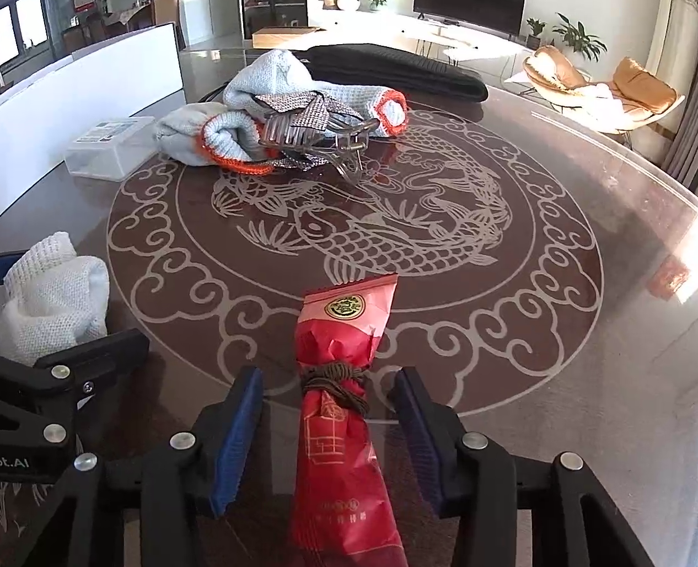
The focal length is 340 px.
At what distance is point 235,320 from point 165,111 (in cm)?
32.7

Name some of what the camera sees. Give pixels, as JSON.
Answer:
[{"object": "string-tied red packet", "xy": [347, 435]}]

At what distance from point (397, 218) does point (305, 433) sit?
0.468ft

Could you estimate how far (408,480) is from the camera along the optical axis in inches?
4.28

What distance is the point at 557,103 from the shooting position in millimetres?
1264

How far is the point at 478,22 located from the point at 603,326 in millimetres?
2921

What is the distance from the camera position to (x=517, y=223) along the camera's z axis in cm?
20.9

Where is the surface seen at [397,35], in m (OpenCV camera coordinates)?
(0.428, -2.005, 2.199)

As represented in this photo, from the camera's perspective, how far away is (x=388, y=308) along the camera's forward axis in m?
0.129

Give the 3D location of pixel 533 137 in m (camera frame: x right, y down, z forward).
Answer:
(0.210, -0.164, 0.317)

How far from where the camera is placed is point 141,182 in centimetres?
22.2

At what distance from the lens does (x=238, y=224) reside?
0.191 m

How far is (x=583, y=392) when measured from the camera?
0.131 metres

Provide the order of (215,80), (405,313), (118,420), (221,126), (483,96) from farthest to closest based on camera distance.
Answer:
(215,80) > (483,96) > (221,126) > (405,313) > (118,420)

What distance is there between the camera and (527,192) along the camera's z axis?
235mm

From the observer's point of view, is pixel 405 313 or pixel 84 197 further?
pixel 84 197

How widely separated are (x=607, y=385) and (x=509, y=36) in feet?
9.577

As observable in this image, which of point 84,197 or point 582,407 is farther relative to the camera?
point 84,197
